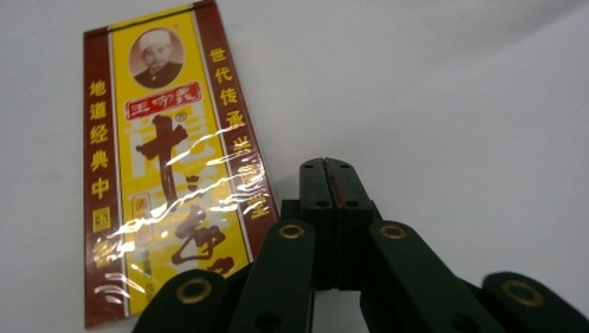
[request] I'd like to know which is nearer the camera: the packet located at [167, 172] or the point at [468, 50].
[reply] I'd say the packet located at [167, 172].
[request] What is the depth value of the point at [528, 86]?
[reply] Close to 13.7cm.
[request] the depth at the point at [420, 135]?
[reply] I'd estimate 13.0cm.
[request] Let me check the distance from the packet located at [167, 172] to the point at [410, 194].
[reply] Roughly 9.2cm in a straight line.
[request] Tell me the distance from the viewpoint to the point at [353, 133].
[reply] It's roughly 13.3cm from the lens.
